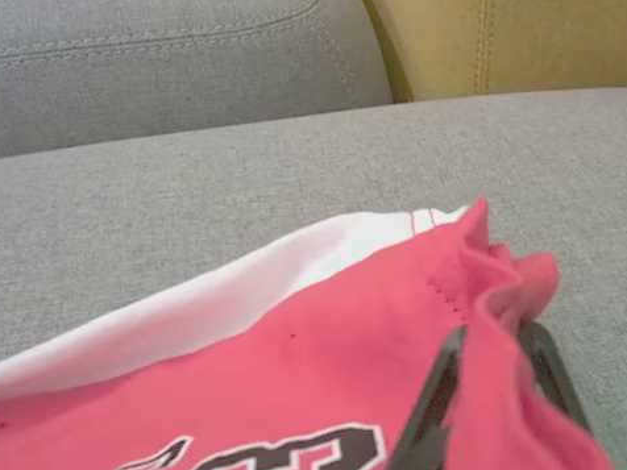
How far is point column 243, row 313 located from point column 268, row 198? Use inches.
3.1 in
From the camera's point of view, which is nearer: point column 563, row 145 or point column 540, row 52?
Point column 563, row 145
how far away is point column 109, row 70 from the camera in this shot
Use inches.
17.1 in
